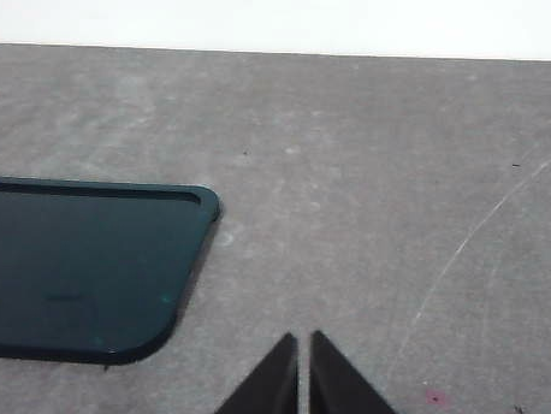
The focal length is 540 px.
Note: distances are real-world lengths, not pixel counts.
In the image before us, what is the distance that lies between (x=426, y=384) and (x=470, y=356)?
31mm

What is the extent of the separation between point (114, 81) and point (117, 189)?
0.825 feet

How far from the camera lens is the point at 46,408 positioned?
0.25 meters

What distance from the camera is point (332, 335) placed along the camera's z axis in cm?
28.1

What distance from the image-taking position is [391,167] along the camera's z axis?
1.432ft

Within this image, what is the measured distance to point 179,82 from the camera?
60.7cm

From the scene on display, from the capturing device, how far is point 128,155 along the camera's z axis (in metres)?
0.46

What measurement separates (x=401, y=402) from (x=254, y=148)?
27.4cm

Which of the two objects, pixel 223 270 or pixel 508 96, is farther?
pixel 508 96

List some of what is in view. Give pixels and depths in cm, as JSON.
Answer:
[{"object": "dark tray", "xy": [52, 265], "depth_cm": 33.2}]

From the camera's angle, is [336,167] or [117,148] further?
[117,148]

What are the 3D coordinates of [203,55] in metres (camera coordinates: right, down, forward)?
(-0.089, -0.188, 0.687)

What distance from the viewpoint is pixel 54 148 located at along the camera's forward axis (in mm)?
472

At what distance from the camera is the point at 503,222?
36.7 cm

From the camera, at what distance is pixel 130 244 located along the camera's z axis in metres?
0.35

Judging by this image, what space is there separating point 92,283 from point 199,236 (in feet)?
0.23

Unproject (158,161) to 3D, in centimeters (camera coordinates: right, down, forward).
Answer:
(-9.6, -3.7, 45.0)

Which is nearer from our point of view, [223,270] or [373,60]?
[223,270]
